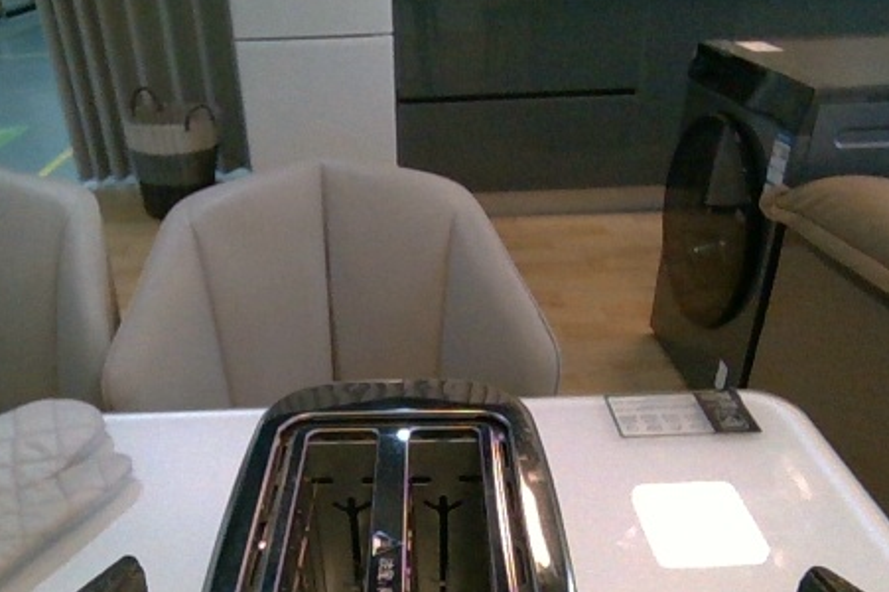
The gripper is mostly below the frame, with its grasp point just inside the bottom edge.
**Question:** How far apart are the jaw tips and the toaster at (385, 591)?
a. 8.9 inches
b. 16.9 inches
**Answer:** a

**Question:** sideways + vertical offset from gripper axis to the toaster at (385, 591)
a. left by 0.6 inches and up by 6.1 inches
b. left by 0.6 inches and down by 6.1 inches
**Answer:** b

